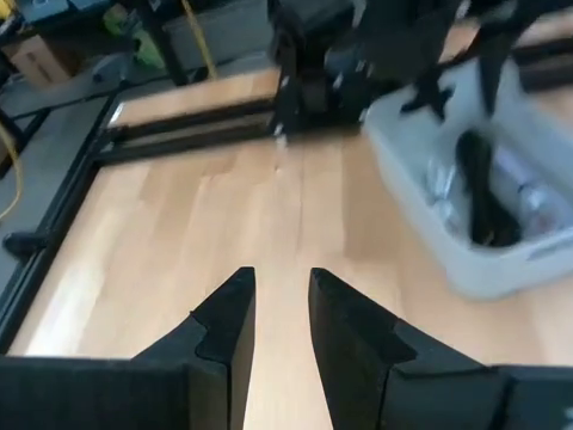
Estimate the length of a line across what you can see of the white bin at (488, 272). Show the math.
Real span ≈ 20.1 cm
Opposite edges: (460, 67), (545, 280)
Span in the image = √((545 − 460)² + (280 − 67)²) = 229 px
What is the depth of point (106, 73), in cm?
297.9
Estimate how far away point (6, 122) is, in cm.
276.6
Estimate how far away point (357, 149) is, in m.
0.462
